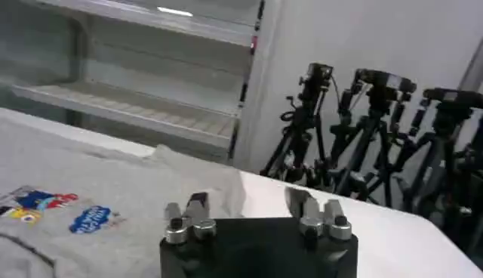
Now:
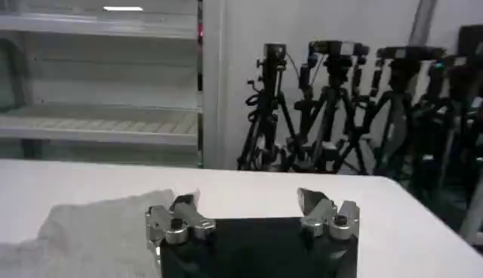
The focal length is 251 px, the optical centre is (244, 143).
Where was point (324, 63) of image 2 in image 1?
[367, 93]
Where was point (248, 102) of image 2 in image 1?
[283, 117]
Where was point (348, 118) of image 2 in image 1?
[382, 153]
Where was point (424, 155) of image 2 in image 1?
[462, 207]
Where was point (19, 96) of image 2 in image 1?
[74, 72]
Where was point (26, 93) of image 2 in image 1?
[80, 70]
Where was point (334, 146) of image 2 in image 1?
[362, 178]
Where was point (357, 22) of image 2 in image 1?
[406, 58]
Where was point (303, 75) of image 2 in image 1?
[344, 100]
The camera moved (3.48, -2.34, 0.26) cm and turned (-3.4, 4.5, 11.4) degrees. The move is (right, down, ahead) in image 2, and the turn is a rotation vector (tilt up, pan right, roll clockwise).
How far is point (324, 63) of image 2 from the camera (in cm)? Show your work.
In image 1: (367, 93)
Lens distortion: small
With the camera's turn undone = (367, 93) rotated by (3.4, -4.5, -11.4) degrees = (332, 58)
Parallax in x = 332 - 324 = 8 px, too small to triangulate
Depth ≈ 102.0 cm
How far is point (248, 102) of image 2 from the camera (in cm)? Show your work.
In image 1: (283, 117)
Lens distortion: small
With the camera's turn undone = (283, 117) rotated by (3.4, -4.5, -11.4) degrees = (256, 97)
Parallax in x = 256 - 248 = 8 px, too small to triangulate
Depth ≈ 115.2 cm
